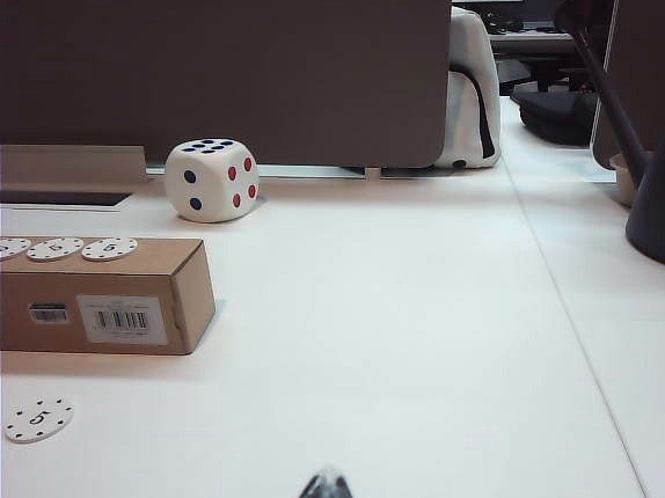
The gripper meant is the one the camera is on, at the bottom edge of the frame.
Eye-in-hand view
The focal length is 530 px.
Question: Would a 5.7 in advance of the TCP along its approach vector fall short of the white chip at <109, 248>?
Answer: yes

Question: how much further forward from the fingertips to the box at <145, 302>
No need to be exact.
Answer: 0.24 m

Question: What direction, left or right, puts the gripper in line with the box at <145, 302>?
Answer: left

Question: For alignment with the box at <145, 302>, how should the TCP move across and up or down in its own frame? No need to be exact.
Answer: left 0.16 m / down 0.13 m

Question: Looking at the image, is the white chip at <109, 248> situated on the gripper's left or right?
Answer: left

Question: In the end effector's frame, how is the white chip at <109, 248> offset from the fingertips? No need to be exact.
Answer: left 0.20 m / down 0.11 m / forward 0.28 m

